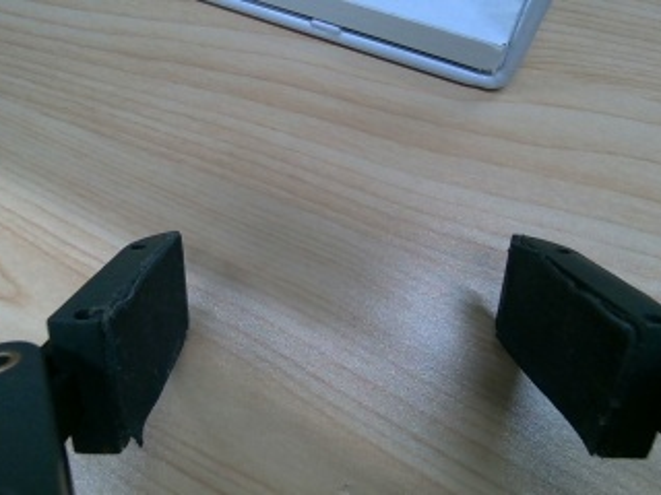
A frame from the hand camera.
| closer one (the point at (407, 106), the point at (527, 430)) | the point at (527, 430) |
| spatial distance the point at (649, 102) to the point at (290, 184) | 4.5 inches |
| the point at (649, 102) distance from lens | 5.6 inches |
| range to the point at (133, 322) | 2.7 inches |
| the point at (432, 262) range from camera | 4.4 inches |
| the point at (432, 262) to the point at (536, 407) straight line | 1.5 inches |
